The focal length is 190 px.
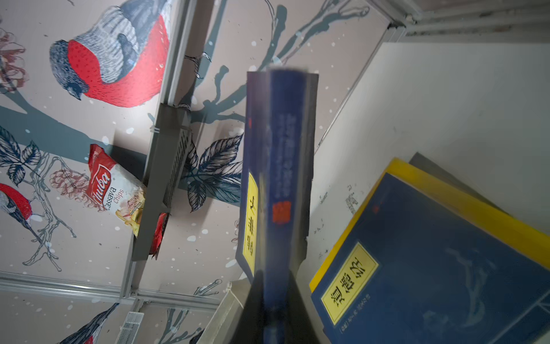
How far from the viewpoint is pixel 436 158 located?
0.264 m

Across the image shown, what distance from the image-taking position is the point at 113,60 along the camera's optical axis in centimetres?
44.9

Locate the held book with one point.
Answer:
[282,166]

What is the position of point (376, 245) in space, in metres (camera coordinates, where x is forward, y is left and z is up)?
(0.202, -0.108, -0.074)

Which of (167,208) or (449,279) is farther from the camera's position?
(167,208)

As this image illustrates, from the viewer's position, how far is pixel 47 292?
0.718 m

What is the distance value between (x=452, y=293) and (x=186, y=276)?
36.80 inches

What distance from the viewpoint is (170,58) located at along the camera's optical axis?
410 mm

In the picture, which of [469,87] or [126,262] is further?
[126,262]

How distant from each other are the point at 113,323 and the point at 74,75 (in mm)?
826

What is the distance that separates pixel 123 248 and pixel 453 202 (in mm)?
940

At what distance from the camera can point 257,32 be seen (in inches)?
17.78

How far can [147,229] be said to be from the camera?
480mm

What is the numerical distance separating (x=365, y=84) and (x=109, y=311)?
45.79 inches

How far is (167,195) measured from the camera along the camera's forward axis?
0.457 metres

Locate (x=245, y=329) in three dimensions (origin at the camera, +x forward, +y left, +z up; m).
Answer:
(0.061, 0.009, -0.047)

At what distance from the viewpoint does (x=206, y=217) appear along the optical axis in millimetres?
707

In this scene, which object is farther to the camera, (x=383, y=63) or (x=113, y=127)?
(x=113, y=127)
